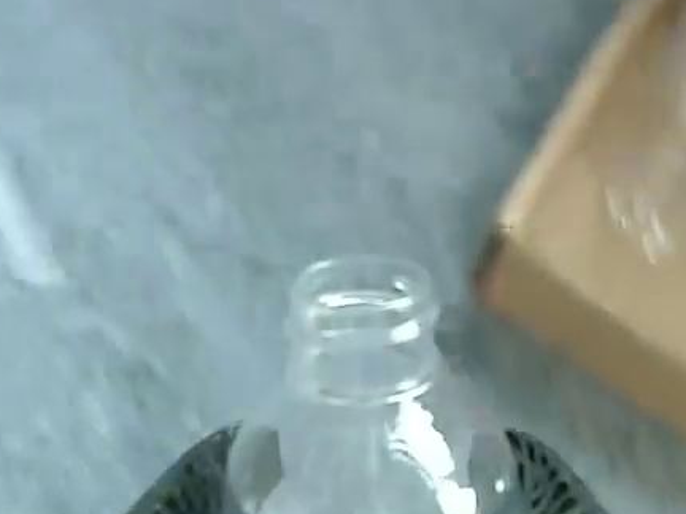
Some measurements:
- closer to camera: pixel x=48, y=119 or the cardboard box at x=621, y=322? Answer in a sentence.
- Of pixel x=48, y=119 and the cardboard box at x=621, y=322, nearest the camera position is the cardboard box at x=621, y=322.
- Kindly provide the distance between pixel x=413, y=275 and the cardboard box at x=621, y=322. Answer in a sentence.
- The cardboard box at x=621, y=322 lies at a distance from pixel x=413, y=275 of about 7.0 cm.
- Is pixel x=466, y=305 nearer than 9.4 cm to the camera or not? Return a boolean.
- False
- Pixel x=251, y=286 from pixel x=305, y=259, distance? Answer in a sentence.
- The direct distance between pixel x=251, y=286 and pixel x=305, y=259 works out to 2.0 cm.
- Let me know the depth of pixel x=251, y=286. Answer in a sentence.
- The camera's distance to pixel x=251, y=286 comes out to 23.3 cm.
- How much is the distance from pixel x=466, y=305 to pixel x=434, y=360? Answer in a sentence.
- Going straight from pixel x=466, y=305 to pixel x=434, y=360 covers 2.7 cm.
